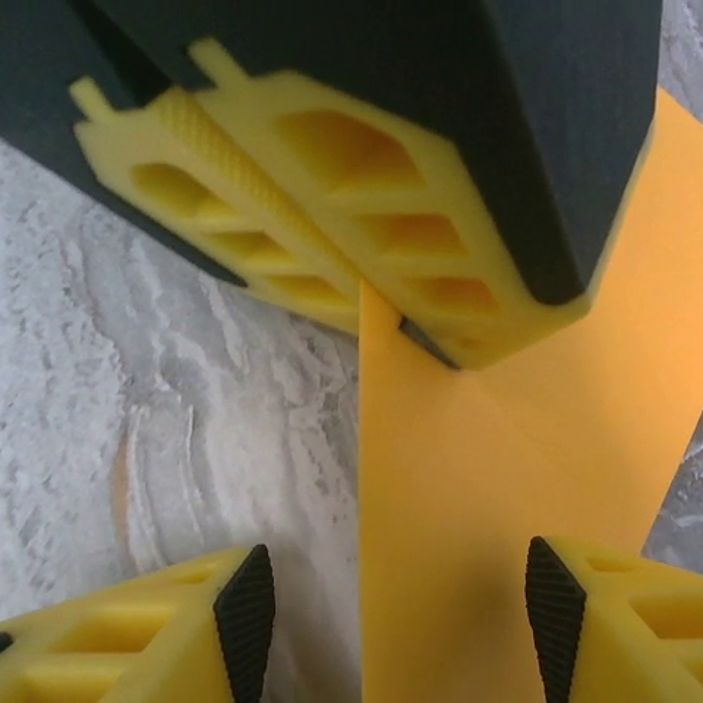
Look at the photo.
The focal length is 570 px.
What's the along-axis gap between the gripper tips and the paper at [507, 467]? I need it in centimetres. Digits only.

1.8

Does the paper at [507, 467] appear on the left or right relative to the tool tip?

right

